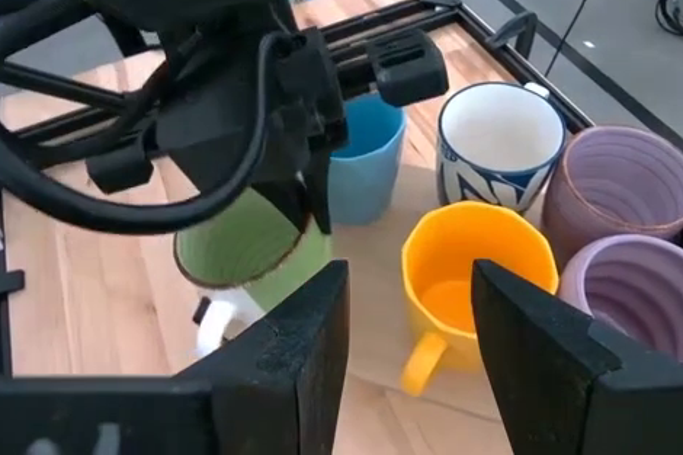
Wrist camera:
For the jaws to reach the lilac mug located at 634,281, they need to travel 150 mm right, 93 mm down and 153 mm forward.
Of the blue mug located at 502,125 and the white handle located at 221,310, the one the claw is nearest to is the white handle.
Projected onto the approach axis, the distance from the fingertips to the orange mug located at 473,230 comes to 187 mm.
Relative to the end effector, the orange mug located at 473,230 falls on the right.
